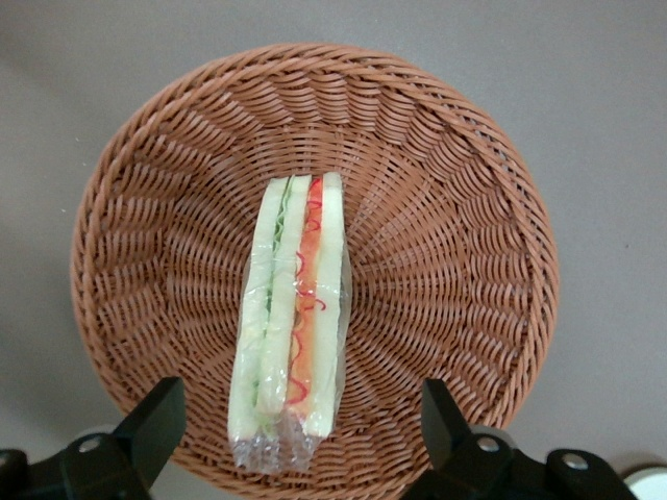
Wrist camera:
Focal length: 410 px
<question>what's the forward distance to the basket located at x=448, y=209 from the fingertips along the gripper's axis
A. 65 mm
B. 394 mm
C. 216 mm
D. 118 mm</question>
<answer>D. 118 mm</answer>
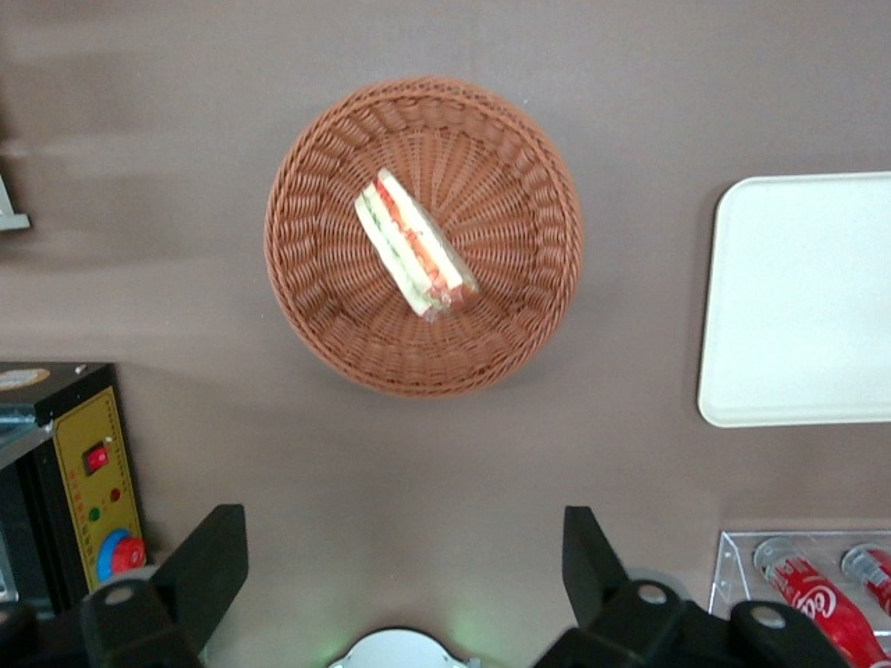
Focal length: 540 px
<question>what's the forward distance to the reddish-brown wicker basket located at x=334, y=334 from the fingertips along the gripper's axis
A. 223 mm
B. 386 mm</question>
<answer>B. 386 mm</answer>
